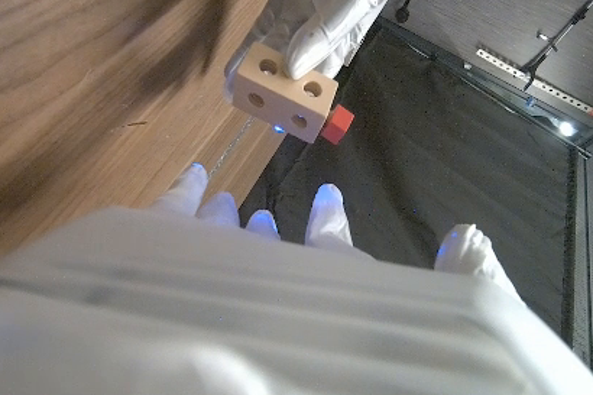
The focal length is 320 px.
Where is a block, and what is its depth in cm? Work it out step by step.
Pixel: (284, 90)
Endpoints: (236, 69), (327, 114)
Size in the image = sqrt((327 - 236)**2 + (114 - 69)**2) = 102 px
Real size ~ 6.3 cm
Depth = focal length * real size / size in the image = 320 * 6.3 / 102 = 19.8 cm
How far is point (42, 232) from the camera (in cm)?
21.7
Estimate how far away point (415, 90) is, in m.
1.03
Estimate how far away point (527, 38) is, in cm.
189.6
